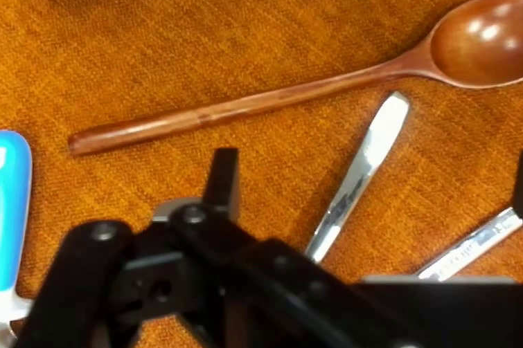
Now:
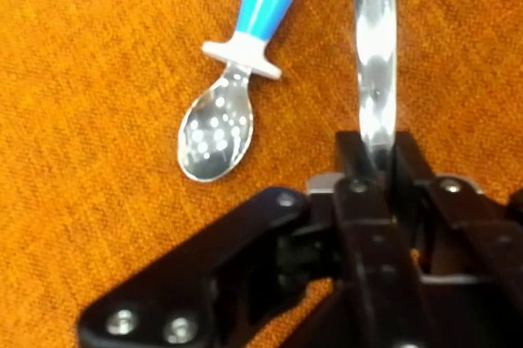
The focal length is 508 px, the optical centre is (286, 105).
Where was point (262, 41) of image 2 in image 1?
[8, 289]
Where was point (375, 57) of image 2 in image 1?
hidden
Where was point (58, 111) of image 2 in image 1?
out of view
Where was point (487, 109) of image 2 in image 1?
hidden
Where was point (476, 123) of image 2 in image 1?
hidden
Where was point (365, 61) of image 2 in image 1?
hidden
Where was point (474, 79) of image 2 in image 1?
hidden
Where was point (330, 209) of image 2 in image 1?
on the gripper
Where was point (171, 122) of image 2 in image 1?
out of view
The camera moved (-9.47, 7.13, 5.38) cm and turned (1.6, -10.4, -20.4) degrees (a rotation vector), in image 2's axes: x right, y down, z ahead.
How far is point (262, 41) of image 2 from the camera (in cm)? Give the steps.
Same point in image 1: (8, 289)
Lens distortion: small
With the camera's turn undone = (8, 289) rotated by (-1.6, 10.4, 20.4) degrees = (71, 203)
Parallax in x = 71 − 262 = -191 px
Pixels from centre = 71 − 286 = -215 px
Depth = (focal length × move right − pixels from centre × move ahead) / parallax = (508 × (-9.47) − (-215) × 5.38) / (-191) = (-4810.76 − (-1156.7)) / (-191) = -3654.06 / (-191) = 19.1 cm
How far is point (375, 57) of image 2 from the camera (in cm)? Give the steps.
Same point in image 1: hidden, so can't triangulate
Estimated depth ≈ 15.4 cm
